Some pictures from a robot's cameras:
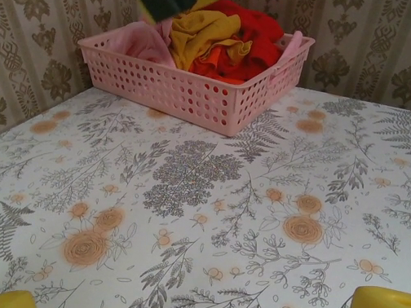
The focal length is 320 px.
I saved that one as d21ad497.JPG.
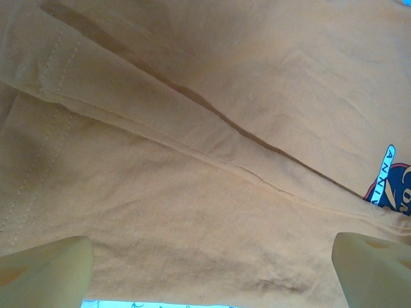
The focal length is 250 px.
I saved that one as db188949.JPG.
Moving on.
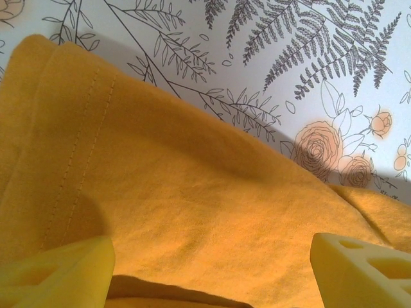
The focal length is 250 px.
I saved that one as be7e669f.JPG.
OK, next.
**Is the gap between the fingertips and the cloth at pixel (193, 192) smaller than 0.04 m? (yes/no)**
Yes.

